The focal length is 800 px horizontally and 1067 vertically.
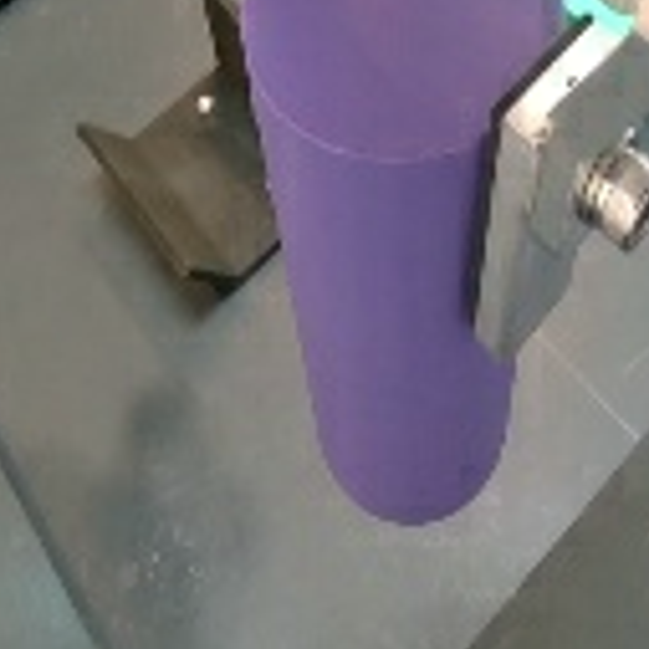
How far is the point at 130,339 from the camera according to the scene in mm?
464

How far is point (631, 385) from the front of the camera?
40.6 centimetres

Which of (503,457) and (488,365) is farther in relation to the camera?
(503,457)

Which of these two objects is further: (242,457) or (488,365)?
(242,457)

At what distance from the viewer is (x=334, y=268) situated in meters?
0.13

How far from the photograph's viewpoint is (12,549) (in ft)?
1.28

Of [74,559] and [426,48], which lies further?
[74,559]

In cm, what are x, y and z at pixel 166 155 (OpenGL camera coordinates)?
(-10.0, 8.1, -51.5)

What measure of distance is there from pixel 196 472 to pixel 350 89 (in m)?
0.33

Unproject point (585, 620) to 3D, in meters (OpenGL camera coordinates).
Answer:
(0.104, -0.089, -0.312)

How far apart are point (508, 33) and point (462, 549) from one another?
0.29 m

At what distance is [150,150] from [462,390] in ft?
1.32

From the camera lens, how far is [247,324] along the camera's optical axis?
1.500 feet

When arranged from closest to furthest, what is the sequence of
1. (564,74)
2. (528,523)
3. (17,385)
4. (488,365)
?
(564,74) < (488,365) < (528,523) < (17,385)

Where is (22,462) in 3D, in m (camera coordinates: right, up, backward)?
(-0.163, -0.056, -0.439)

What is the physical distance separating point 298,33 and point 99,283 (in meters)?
0.39

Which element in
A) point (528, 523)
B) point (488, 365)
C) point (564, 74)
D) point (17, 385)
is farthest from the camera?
point (17, 385)

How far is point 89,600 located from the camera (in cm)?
39.8

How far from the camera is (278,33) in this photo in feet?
0.39

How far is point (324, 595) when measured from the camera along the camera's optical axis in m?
0.38

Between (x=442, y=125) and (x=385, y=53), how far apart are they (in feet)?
0.04

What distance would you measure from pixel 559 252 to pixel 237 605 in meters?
0.30

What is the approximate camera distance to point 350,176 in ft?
0.36
